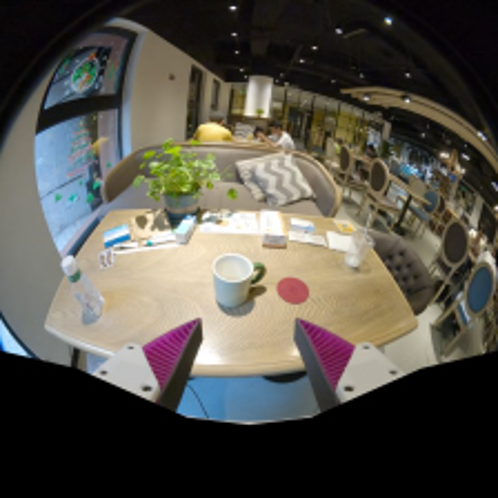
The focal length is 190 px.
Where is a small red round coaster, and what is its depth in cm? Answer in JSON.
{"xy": [294, 292], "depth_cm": 49.7}
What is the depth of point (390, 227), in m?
2.52
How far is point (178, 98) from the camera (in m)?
2.25
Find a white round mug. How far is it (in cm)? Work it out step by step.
Location: (232, 274)
Edges: (240, 256), (240, 303)
Apparent size = 303 − 256 = 47 px
Actual size ≈ 10.6 cm
Depth = focal length × actual size / apparent size = 190 × 10.6 / 47 = 42.9 cm
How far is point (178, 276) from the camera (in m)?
0.49
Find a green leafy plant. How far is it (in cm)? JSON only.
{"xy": [176, 172], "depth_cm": 56.6}
